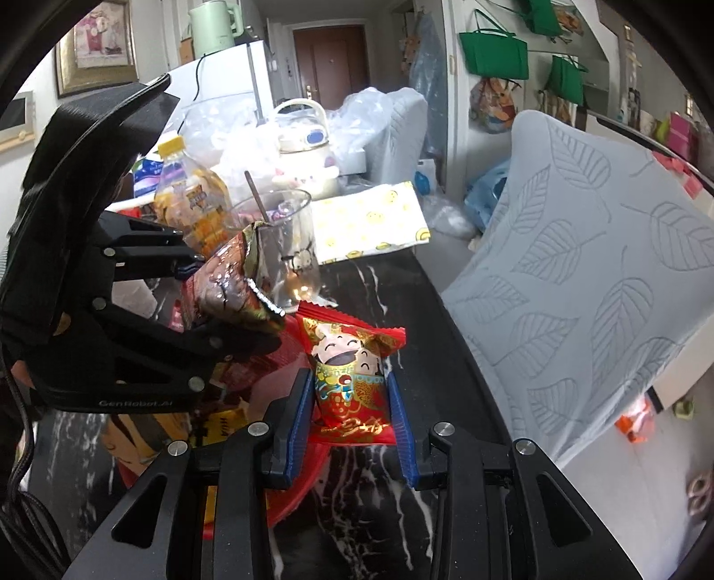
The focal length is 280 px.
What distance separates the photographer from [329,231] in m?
0.33

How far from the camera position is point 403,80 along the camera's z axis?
209.9cm

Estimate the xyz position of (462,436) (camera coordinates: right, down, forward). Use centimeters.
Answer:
(3.4, 4.0, 7.2)

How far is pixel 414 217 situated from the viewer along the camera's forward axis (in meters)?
0.31

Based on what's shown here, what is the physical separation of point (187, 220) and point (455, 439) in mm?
278

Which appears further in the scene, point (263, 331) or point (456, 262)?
point (456, 262)

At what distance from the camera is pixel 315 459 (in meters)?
0.12

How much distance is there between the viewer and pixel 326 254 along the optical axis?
0.33 metres

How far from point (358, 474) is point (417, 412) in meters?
0.12

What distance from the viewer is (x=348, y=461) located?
175 millimetres

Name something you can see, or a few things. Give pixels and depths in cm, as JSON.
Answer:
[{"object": "black marble tabletop", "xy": [379, 500], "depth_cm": 15.2}, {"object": "smiley-print bag", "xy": [371, 228], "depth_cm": 32.2}, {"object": "yellow drink bottle", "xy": [192, 196], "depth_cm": 22.1}, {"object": "red cartoon snack packet", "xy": [353, 375], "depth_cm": 10.5}]

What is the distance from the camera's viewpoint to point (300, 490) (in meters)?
0.11

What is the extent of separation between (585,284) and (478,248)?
0.24m

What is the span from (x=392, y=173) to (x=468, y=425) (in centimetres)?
43.5

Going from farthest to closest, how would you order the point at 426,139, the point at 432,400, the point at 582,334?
the point at 426,139
the point at 582,334
the point at 432,400

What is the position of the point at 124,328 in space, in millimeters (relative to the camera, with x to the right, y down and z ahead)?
(-95, 10, 86)

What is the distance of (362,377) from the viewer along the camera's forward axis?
0.349 ft

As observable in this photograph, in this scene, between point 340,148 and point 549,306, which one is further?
point 340,148
